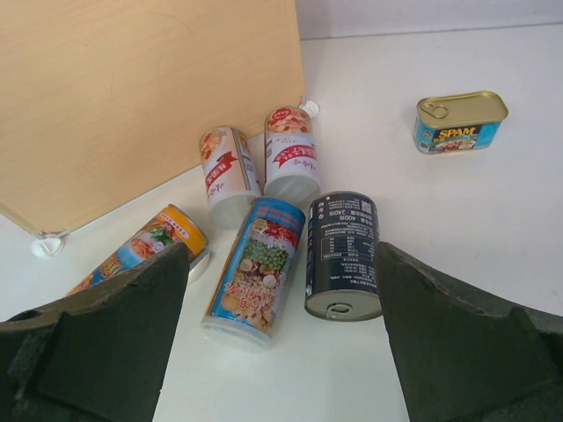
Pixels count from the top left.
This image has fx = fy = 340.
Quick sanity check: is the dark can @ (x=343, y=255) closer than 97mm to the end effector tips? no
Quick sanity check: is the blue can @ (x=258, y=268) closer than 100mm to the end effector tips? no
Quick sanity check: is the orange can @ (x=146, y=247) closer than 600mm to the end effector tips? yes
